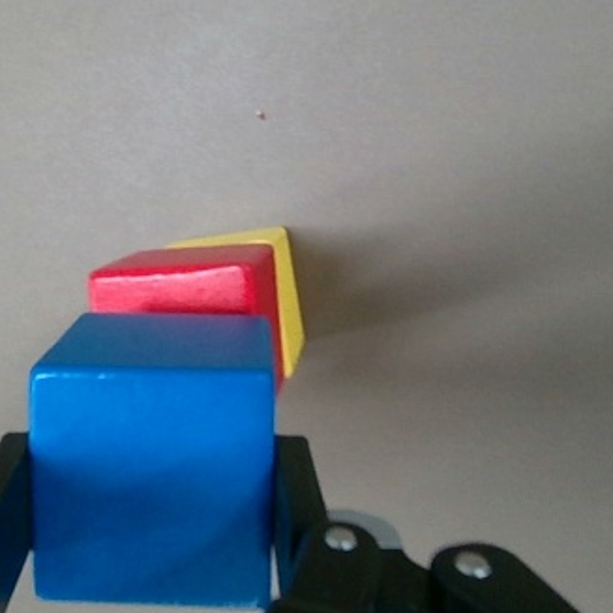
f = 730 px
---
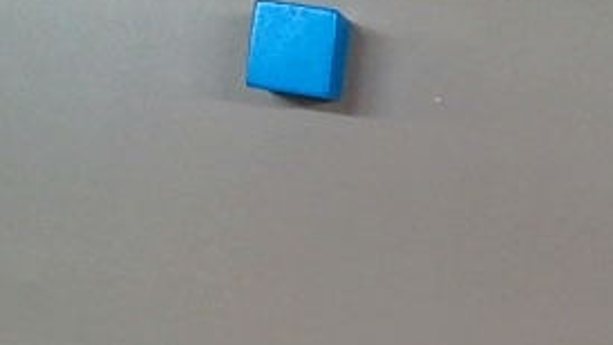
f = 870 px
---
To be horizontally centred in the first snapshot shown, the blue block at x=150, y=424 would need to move right.
